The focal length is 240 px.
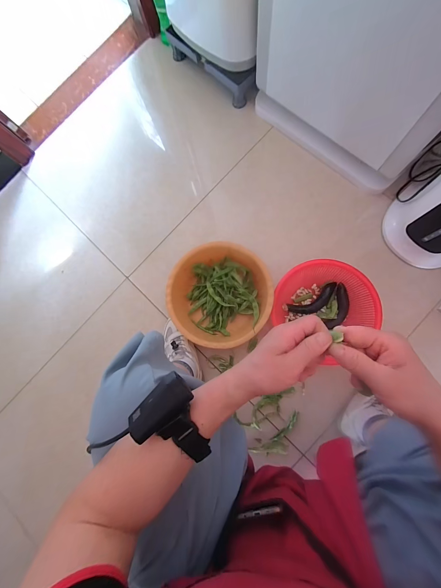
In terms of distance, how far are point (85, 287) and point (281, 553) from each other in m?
0.85

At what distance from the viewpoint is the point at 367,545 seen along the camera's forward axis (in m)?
0.32

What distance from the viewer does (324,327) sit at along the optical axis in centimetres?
28.5

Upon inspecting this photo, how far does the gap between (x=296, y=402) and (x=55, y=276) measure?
2.978ft

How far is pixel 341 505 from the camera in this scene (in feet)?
1.16

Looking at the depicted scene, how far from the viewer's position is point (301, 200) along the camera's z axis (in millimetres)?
804

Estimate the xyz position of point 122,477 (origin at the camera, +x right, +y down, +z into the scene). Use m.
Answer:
(-0.100, 0.188, 0.246)

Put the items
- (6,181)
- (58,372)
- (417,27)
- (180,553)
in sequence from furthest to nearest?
(6,181) → (58,372) → (417,27) → (180,553)

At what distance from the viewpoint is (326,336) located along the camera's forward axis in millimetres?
269

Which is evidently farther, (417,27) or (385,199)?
(385,199)

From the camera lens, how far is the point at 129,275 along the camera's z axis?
0.84 meters

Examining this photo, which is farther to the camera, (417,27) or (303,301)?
(303,301)

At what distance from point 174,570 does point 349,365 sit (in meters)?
0.33

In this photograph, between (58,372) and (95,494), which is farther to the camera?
(58,372)

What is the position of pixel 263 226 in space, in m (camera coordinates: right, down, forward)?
(0.149, -0.232, 0.831)

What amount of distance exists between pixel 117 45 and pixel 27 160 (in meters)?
0.55

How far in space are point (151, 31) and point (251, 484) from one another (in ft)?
4.67

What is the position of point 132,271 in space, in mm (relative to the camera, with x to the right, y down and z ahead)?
(-308, -80, 845)

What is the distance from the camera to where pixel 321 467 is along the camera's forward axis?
1.398ft

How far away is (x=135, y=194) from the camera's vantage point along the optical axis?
87.5 cm

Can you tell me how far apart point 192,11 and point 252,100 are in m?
0.29

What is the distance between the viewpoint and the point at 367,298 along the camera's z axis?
668 mm

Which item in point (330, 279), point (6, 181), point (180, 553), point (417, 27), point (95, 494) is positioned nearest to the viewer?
point (95, 494)
